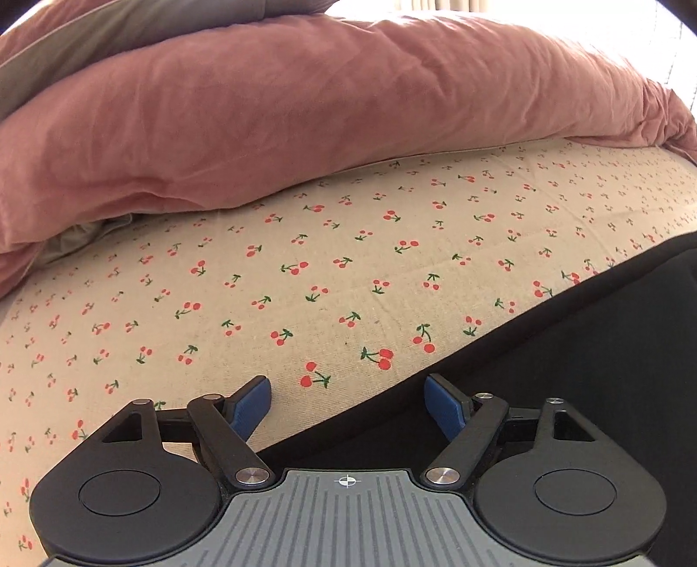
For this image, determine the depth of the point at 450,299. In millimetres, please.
194 mm.
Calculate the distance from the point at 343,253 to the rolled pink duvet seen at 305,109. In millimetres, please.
125 mm.
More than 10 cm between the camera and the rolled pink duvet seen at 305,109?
Yes.
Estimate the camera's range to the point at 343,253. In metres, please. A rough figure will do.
0.23 m.
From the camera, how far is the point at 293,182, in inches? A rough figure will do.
11 in.
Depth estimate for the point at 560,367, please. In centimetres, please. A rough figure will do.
15 cm.
